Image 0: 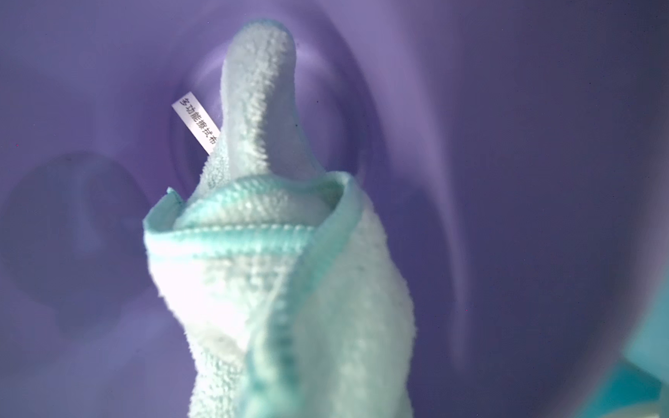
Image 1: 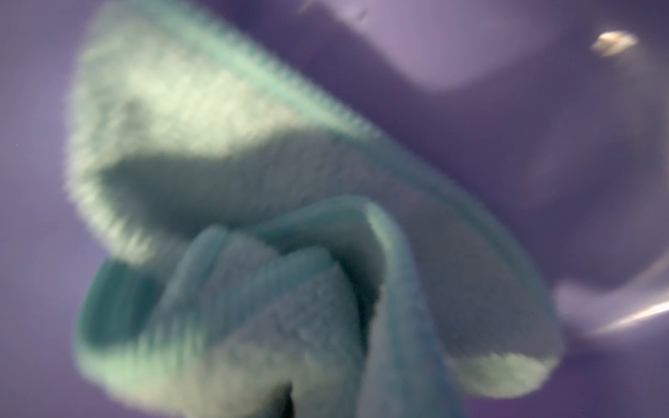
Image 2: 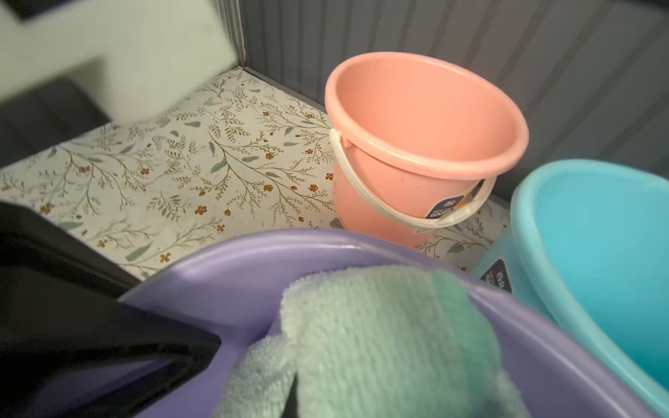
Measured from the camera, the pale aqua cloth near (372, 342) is sixty-six millimetres away.
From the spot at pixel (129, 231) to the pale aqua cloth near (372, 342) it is four hundred ten millimetres.
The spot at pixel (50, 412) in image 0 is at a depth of ninety-five millimetres.
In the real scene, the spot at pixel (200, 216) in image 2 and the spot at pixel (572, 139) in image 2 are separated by five hundred seventy-two millimetres, point to point.
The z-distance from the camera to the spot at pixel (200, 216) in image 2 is three hundred eighty-two millimetres.
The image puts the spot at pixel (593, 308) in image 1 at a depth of eighty-six millimetres.
